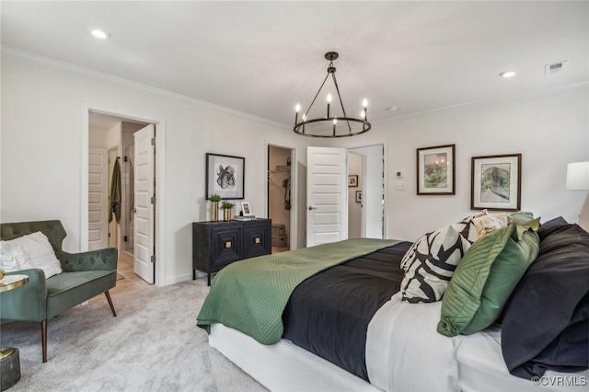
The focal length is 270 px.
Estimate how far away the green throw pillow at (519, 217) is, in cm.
245.3
